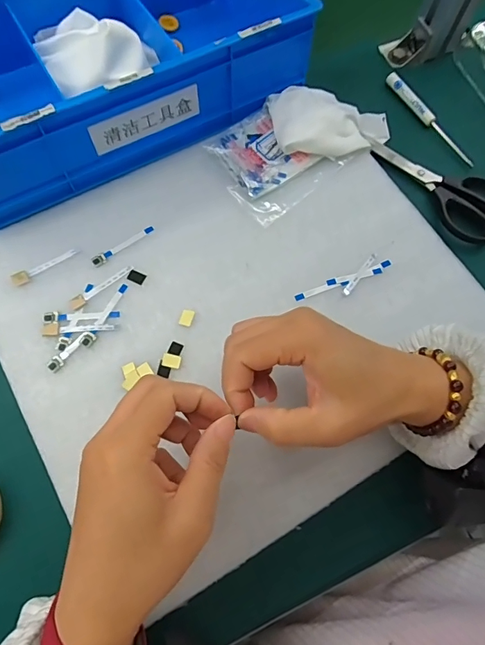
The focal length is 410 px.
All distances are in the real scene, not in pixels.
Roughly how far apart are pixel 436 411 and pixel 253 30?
327 mm

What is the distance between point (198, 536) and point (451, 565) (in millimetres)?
187

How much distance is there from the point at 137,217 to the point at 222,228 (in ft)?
0.253

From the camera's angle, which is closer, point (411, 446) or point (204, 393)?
point (204, 393)

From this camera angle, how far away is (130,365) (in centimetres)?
32.4

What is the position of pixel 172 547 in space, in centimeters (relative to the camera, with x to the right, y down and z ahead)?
(-3.5, 11.3, 20.5)

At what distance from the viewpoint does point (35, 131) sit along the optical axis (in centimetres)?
30.7

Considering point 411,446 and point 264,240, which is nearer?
point 411,446

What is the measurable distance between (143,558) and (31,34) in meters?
0.492

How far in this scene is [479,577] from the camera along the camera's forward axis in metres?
0.263

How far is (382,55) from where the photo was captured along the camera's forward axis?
18.21 inches

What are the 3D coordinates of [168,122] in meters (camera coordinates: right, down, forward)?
(-0.067, -0.180, 0.370)

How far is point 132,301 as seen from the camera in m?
0.341

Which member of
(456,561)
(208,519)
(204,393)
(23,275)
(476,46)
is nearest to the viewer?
(208,519)

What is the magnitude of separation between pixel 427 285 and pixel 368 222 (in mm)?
78

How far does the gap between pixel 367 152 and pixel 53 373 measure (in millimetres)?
349

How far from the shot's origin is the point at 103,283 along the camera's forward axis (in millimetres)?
346

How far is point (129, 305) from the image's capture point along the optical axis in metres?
0.340

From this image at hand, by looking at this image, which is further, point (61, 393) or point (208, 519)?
point (61, 393)

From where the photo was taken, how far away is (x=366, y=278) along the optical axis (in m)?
0.360

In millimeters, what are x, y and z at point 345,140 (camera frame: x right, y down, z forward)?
(98, -172, 390)

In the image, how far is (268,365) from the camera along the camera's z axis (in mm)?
248

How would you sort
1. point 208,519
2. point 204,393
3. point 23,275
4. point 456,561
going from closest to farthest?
point 208,519 → point 204,393 → point 456,561 → point 23,275
